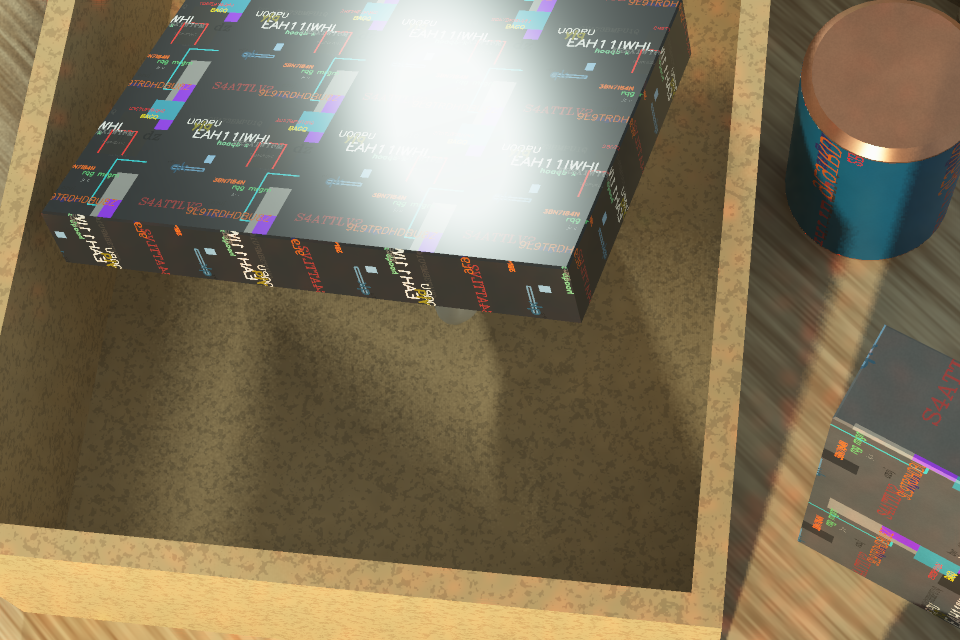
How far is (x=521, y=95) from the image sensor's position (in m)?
0.71

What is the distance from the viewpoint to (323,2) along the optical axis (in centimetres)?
78.5

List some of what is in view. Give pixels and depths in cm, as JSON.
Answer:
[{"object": "can", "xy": [876, 130], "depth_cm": 73.6}]

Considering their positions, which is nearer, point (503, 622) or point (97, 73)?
point (503, 622)

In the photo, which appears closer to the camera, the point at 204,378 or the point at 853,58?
the point at 853,58

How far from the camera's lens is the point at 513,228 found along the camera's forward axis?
2.183ft

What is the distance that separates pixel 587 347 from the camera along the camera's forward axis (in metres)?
0.83

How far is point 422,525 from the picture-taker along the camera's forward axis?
2.644ft

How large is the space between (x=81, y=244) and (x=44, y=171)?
44mm

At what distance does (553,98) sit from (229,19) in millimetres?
163

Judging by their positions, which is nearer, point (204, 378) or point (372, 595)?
point (372, 595)

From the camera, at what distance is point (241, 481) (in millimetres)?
821

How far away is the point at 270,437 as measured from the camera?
0.83 metres

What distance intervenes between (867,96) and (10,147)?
1.347 feet

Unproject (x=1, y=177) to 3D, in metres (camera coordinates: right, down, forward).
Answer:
(-0.229, -0.068, 0.889)

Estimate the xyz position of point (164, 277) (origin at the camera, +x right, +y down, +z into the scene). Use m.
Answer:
(-0.146, -0.020, 0.859)

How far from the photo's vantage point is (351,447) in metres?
0.82

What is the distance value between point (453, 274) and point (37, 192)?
19.4cm
